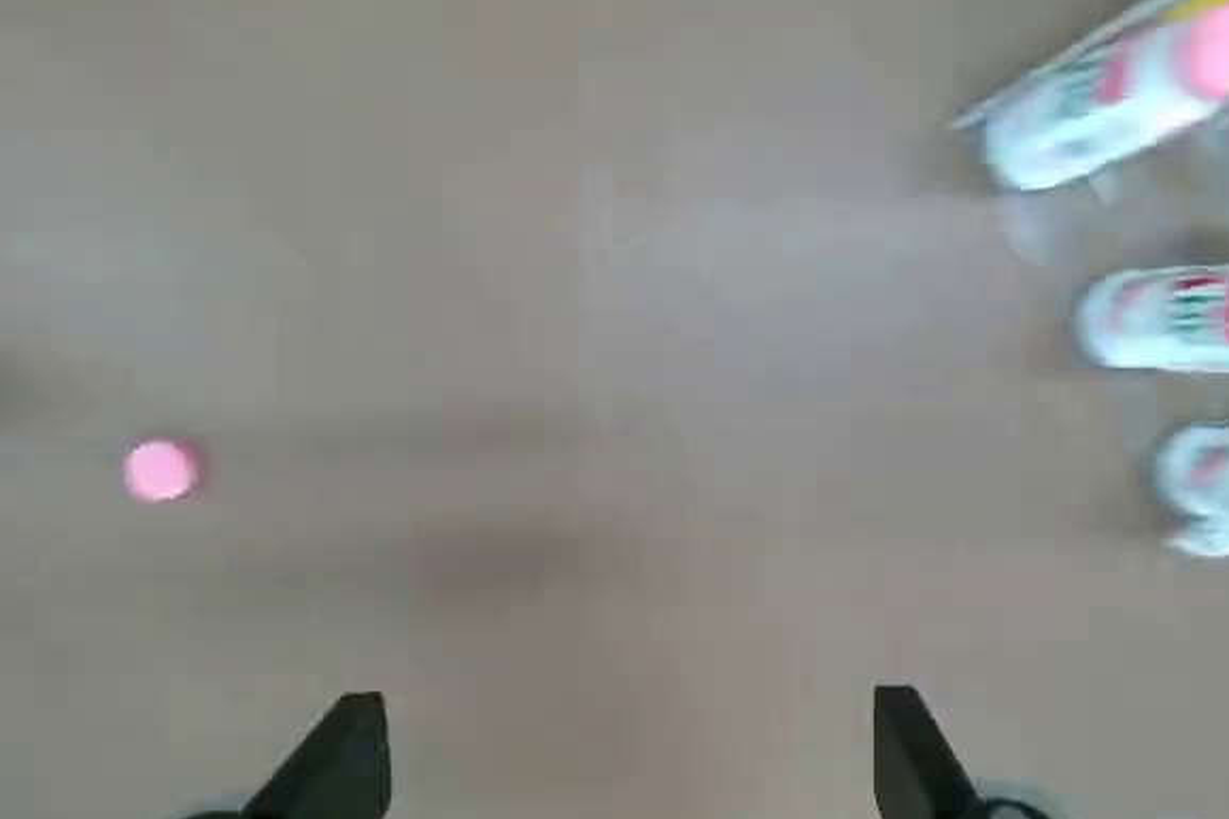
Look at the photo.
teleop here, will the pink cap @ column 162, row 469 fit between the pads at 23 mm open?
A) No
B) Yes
A
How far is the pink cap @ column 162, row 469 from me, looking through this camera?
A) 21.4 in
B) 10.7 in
A
